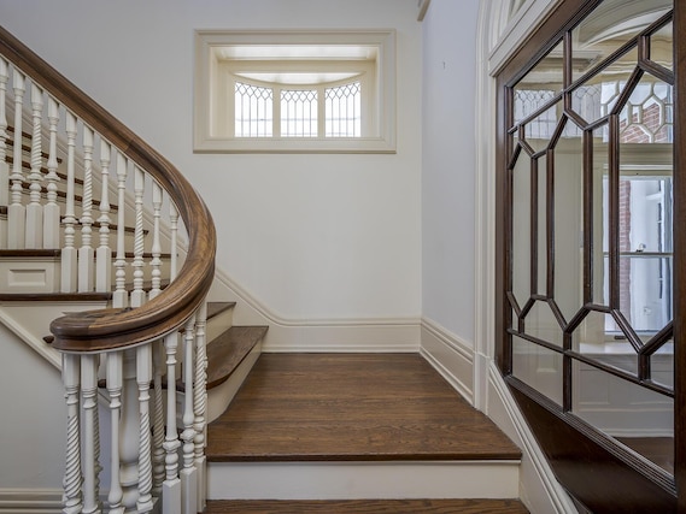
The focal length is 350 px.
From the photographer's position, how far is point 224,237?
2.44 m

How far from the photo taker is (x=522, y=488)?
3.88 ft

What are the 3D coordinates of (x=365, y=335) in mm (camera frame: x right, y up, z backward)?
(155, -551, -2445)

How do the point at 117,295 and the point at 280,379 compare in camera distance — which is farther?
the point at 280,379

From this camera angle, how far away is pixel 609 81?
3.01ft

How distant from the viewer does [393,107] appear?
2.50 meters

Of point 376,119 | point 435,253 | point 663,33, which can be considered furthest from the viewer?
point 376,119

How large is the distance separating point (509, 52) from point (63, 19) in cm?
299

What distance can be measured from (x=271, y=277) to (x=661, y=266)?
2063 millimetres

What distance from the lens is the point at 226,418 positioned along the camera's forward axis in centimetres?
136

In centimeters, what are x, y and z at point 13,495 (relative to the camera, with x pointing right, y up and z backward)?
(-130, -94, -131)

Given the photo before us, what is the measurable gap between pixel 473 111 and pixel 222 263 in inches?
71.7

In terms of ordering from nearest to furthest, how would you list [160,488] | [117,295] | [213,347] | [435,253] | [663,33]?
[663,33], [160,488], [117,295], [213,347], [435,253]

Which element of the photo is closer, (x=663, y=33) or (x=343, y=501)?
(x=663, y=33)

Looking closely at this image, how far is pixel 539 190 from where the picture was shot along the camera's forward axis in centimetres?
118

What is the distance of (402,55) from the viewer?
252 cm

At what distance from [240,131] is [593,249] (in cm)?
246

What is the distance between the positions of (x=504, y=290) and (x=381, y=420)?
698 mm

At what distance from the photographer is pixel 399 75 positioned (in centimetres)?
252

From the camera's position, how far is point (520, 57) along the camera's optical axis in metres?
1.26

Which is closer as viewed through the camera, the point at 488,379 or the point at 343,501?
the point at 343,501

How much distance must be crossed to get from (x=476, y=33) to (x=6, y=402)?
2.47 meters

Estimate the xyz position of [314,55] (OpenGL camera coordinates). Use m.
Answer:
(-0.23, 1.53, -2.63)
